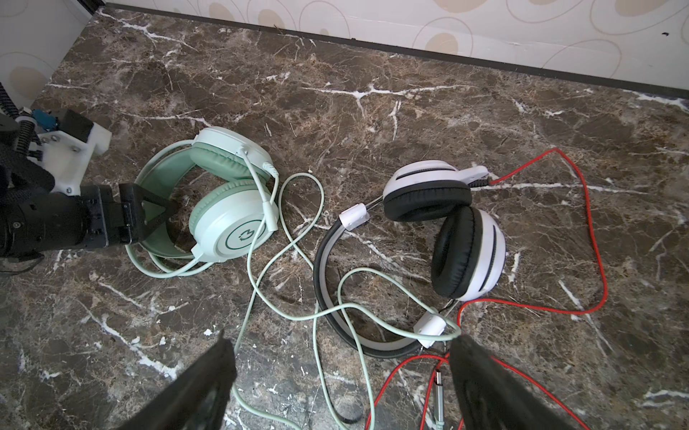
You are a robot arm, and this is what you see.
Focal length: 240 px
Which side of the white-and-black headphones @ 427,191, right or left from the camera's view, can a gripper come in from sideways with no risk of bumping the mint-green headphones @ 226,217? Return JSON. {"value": "right"}
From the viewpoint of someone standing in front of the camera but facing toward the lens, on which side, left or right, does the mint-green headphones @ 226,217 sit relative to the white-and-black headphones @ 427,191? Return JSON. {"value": "right"}
